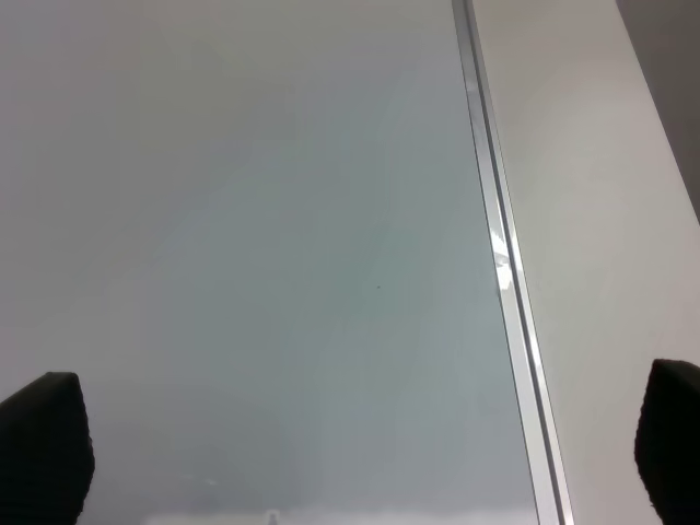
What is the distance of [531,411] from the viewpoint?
40.1cm

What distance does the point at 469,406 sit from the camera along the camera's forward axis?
39.9cm

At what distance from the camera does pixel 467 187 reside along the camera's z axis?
1.614 ft

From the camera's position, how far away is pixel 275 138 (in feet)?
1.674

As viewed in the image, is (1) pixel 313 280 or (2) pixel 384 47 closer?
(1) pixel 313 280

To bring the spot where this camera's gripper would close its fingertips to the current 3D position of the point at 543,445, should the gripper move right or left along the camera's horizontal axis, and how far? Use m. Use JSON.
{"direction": "right", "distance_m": 0.108}

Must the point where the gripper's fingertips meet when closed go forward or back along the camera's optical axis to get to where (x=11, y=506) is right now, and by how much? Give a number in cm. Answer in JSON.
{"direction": "back", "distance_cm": 2.4}

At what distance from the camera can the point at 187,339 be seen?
0.414 meters

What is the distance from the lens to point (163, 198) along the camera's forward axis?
1.553 feet

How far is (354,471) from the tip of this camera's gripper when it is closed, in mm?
268

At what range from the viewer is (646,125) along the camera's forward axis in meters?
0.543

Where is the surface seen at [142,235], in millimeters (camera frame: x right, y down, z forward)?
(-143, -19, 455)

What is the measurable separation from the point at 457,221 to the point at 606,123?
16.9 cm

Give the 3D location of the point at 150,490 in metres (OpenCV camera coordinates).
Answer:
(-0.109, 0.123, 0.363)

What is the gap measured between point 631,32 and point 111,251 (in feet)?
1.723

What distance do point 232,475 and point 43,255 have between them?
0.199 m

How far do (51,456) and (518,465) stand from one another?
31.9cm

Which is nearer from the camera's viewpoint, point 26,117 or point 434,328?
point 434,328

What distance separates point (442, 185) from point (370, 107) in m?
0.095

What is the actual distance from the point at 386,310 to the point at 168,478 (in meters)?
0.164

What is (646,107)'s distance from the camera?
0.556 m

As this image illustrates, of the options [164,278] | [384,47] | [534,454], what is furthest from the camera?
[384,47]

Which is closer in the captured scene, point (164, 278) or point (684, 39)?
point (164, 278)

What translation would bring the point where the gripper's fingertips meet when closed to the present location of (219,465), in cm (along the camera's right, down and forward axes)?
(-7.6, 8.2, 25.2)

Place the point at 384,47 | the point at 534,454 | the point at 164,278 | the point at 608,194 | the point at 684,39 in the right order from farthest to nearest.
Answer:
the point at 684,39, the point at 384,47, the point at 608,194, the point at 164,278, the point at 534,454

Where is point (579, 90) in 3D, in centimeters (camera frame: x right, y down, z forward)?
(19.0, -14.6, 56.4)

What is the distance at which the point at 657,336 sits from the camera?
0.429 meters
